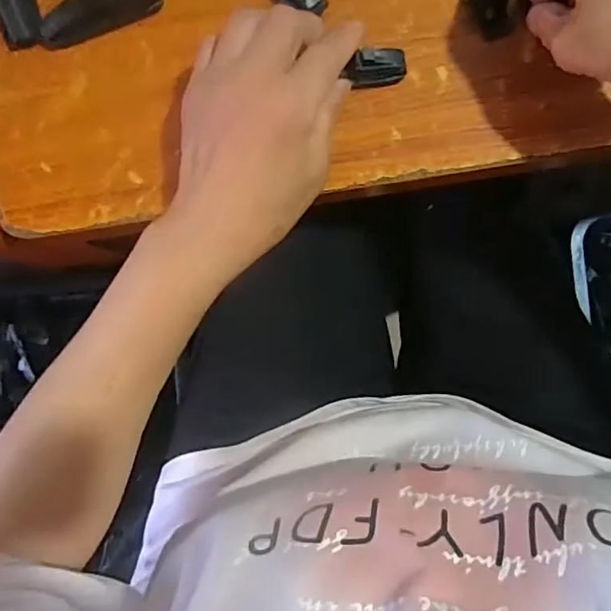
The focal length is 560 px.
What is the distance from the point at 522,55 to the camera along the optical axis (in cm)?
32.6

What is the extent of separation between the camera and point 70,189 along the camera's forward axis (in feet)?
1.126

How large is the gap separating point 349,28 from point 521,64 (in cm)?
11.1

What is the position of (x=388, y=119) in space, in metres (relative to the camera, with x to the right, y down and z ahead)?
(0.052, -0.115, 0.333)

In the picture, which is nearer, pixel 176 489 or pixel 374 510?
pixel 374 510

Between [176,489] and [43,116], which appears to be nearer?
[43,116]

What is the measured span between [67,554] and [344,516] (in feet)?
0.520

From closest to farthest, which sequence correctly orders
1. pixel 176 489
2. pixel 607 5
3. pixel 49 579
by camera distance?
1. pixel 607 5
2. pixel 49 579
3. pixel 176 489

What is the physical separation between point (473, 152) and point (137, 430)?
25.5 cm

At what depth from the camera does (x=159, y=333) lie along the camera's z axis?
11.99 inches

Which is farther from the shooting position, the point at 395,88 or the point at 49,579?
the point at 395,88

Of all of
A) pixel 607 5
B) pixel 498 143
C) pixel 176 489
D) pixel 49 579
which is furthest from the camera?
pixel 176 489

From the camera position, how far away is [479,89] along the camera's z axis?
327 mm

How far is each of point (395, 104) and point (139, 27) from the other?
0.164 metres

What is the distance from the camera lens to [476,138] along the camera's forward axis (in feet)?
1.068

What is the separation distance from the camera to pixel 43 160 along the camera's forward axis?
34.5 cm

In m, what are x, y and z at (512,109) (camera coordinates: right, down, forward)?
(0.128, -0.122, 0.326)

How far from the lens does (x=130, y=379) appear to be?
1.009ft

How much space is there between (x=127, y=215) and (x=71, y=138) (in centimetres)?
5.8

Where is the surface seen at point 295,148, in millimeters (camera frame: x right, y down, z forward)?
(-4, -81, 283)

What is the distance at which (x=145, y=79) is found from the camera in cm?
34.3

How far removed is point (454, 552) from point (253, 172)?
7.88 inches

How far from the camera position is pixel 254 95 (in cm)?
27.8
